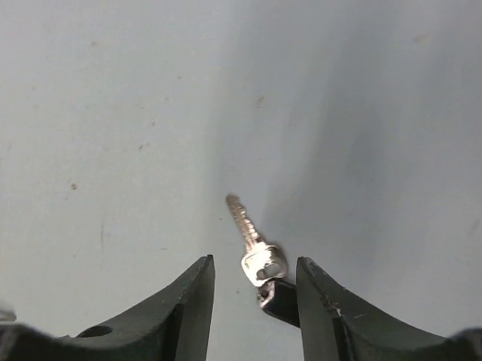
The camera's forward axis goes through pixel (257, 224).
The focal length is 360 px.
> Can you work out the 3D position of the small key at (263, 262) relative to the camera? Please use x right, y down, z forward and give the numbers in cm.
(0.3, 2.1, 20.1)
